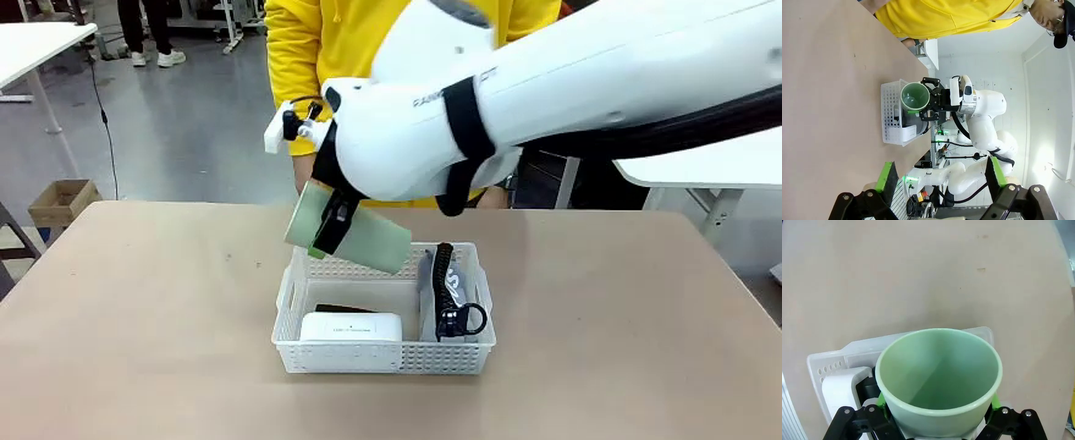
distance camera the cup at x=937, y=376
Options: 1.5 inches | 2.8 inches | 9.6 inches | 5.1 inches
5.1 inches
Work out which of pixel x=911, y=362 and pixel x=1053, y=239 is closer to the camera.
Options: pixel x=1053, y=239 | pixel x=911, y=362
pixel x=911, y=362
How far is pixel x=1052, y=399 from me, looking through this camera?
Options: 4.0 inches | 15.2 inches | 7.8 inches
7.8 inches
So how far away from us is pixel x=838, y=274 in this picture?
Options: 44.0 inches | 26.7 inches | 16.2 inches | 9.9 inches
9.9 inches
Relative to the camera, is pixel x=1050, y=246 nearer than pixel x=919, y=335?
Options: Yes | No
No
Work out how far pixel x=835, y=290 is from the camera's viewpoint.
Options: 9.9 inches | 2.5 inches | 1.3 inches | 5.0 inches
9.9 inches
Give the 3D distance separating pixel x=838, y=274 and the cup at x=937, y=376.
Options: 5.1 inches | 9.6 inches | 2.7 inches | 18.1 inches
9.6 inches
Let me check the distance from pixel x=835, y=290 to pixel x=919, y=335.
Options: 8.5 inches | 2.5 inches | 4.6 inches | 1.4 inches
8.5 inches
